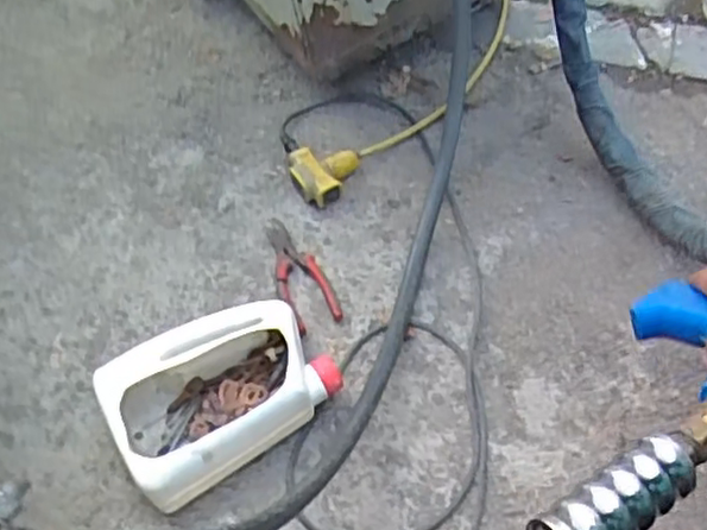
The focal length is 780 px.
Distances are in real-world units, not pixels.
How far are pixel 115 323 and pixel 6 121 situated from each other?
44.9 centimetres

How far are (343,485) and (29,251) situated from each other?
54.7 centimetres

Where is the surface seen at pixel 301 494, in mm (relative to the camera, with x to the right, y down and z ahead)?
(-46, 206, 705)

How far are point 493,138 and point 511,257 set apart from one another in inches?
7.82

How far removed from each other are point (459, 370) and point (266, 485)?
24.8 cm

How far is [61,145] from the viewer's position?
1.19 meters

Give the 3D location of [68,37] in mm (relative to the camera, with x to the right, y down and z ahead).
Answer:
(-469, -376, 1321)

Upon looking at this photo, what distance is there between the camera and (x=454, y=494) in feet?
2.68

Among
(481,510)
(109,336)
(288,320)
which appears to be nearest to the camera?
(481,510)

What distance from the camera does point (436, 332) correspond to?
0.93 m

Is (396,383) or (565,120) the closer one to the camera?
(396,383)

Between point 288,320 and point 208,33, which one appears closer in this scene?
point 288,320

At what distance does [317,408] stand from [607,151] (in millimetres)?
490

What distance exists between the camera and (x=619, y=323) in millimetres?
907

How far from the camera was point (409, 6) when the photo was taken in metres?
1.06

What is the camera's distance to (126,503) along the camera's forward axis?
33.77 inches

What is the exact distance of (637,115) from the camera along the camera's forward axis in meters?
1.07

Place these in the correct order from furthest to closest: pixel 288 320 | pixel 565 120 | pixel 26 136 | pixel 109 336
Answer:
pixel 26 136, pixel 565 120, pixel 109 336, pixel 288 320

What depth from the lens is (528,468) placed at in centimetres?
82.0

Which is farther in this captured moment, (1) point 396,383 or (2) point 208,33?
(2) point 208,33

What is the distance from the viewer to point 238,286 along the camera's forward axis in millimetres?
999

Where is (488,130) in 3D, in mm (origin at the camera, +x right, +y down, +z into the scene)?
(191, -190, 1088)

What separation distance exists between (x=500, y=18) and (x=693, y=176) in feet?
1.29
